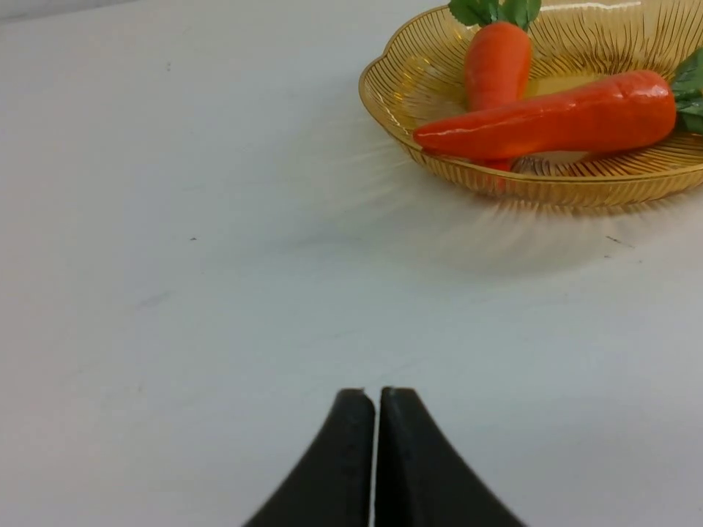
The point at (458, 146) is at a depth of 12.9 inches.
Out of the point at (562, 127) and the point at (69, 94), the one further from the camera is the point at (69, 94).
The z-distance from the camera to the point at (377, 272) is 13.1 inches.
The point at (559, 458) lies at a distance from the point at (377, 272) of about 5.1 inches.
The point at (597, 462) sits 9.4 inches from the camera.
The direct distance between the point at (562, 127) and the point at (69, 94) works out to 16.0 inches.
